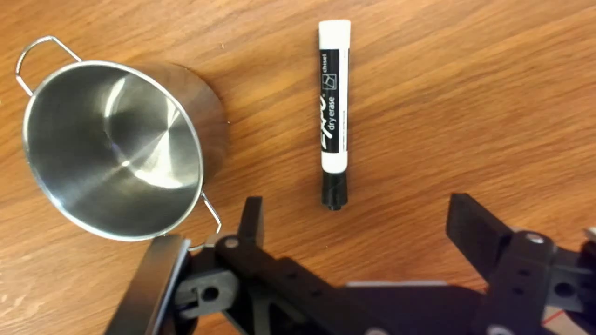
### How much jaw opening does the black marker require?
About 1.8 cm.

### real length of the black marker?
About 12.9 cm.

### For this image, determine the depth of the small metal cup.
About 24.7 cm.

